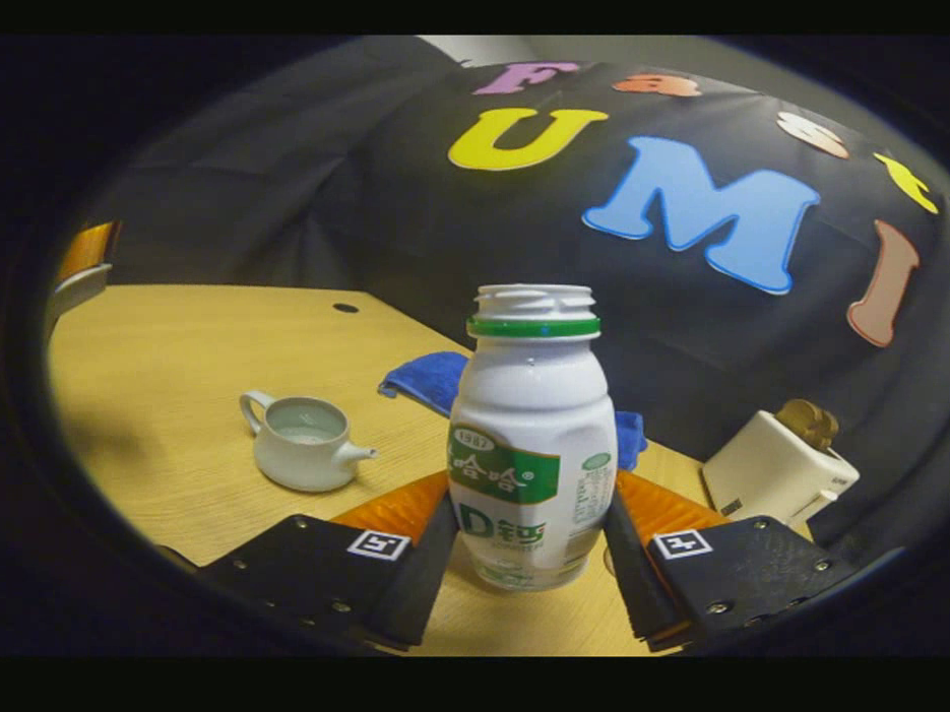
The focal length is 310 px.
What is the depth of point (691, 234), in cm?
37.0
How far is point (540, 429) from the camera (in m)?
0.08
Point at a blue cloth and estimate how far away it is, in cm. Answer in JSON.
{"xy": [426, 378], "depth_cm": 40.4}
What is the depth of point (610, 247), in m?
0.43
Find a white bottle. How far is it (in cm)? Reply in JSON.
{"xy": [532, 428], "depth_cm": 8.3}
